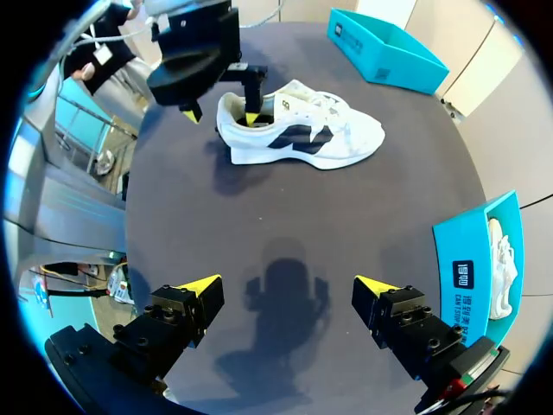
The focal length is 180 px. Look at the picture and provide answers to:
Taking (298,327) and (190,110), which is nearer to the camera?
(190,110)

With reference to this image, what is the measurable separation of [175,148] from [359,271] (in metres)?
0.432

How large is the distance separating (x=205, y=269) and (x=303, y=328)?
0.189 metres

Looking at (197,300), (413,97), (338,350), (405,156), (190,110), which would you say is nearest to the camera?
(197,300)

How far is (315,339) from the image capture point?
9.74 inches

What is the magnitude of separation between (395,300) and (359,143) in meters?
0.271

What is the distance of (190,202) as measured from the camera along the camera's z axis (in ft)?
0.967

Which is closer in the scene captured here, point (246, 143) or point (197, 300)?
point (197, 300)

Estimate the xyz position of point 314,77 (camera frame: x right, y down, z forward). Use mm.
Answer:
(68, -349, 371)

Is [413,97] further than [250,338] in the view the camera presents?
Yes

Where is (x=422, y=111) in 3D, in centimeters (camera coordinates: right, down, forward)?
(39.2, -29.9, 36.4)

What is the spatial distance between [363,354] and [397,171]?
0.360 m

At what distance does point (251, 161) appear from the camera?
30.1 centimetres

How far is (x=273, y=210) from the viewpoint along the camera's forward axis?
29.4 cm

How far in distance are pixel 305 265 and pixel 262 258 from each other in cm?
6.8

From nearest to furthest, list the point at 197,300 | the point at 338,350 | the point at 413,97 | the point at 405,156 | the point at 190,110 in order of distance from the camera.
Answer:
the point at 197,300, the point at 190,110, the point at 338,350, the point at 405,156, the point at 413,97

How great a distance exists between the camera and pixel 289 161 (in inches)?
12.34

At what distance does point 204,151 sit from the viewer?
0.318 meters

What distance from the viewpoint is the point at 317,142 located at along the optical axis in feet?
0.864

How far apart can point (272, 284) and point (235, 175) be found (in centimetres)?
19.4

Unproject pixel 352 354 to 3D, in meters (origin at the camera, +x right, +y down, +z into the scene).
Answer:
(0.114, 0.253, 0.239)

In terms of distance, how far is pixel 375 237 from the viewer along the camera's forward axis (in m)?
0.286

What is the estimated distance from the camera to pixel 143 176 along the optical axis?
0.306m
